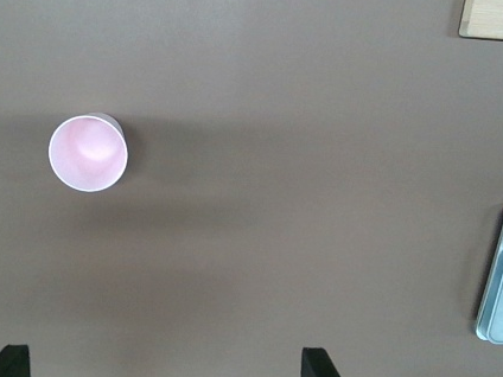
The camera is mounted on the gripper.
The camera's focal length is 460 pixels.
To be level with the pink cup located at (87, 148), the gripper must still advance 36.5 cm.
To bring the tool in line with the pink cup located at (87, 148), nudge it left.
